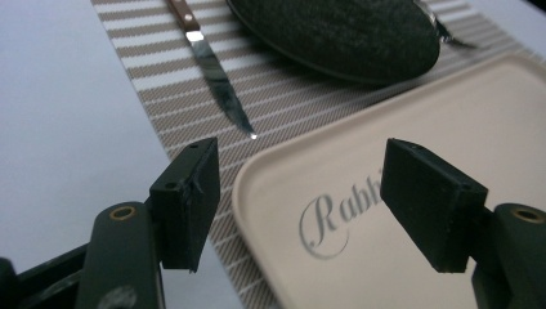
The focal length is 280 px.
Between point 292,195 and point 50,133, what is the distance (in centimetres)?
14.3

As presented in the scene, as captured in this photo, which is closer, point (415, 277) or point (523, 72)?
point (415, 277)

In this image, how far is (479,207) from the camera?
2.79 inches

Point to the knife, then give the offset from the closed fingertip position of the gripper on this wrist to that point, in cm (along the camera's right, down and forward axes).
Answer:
(215, 80), offset (-5.2, -5.7, 9.4)

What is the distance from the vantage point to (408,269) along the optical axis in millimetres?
156

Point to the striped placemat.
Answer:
(290, 90)

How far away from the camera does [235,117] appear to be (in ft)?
0.626

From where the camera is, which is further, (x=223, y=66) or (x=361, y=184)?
(x=223, y=66)

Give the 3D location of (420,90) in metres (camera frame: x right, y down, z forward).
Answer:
(0.122, -0.053, 0.230)

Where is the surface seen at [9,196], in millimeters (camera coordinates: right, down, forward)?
(-129, 20, 136)

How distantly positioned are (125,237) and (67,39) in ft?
0.672

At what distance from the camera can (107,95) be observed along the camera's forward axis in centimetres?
17.9

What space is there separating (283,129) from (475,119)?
0.180 meters

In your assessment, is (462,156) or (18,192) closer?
(18,192)

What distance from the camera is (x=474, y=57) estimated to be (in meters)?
0.313

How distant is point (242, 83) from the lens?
0.212 meters

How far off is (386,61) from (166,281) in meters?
0.235

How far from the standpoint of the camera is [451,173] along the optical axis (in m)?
0.077

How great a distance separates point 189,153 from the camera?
91mm
